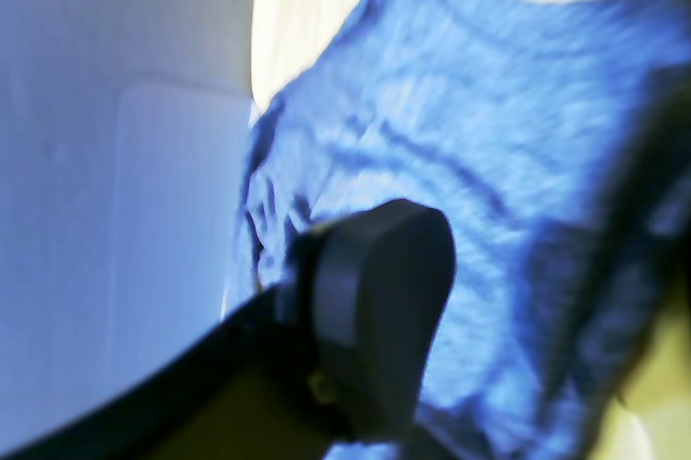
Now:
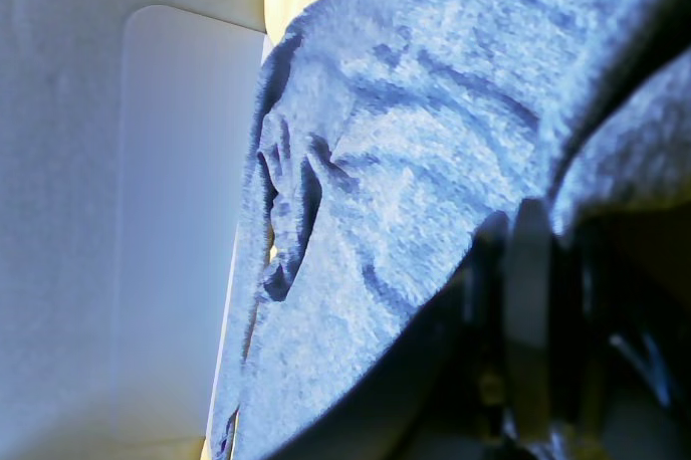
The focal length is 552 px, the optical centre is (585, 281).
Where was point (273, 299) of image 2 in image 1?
hidden
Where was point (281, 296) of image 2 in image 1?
hidden
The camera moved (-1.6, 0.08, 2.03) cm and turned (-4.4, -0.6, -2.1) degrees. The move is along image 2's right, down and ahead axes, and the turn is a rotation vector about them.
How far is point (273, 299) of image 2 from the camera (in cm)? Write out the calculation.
Same point in image 1: hidden, so can't triangulate
Depth by eye: about 49.8 cm
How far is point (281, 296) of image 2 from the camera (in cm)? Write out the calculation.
Same point in image 1: hidden, so can't triangulate
Depth by eye: about 47.4 cm
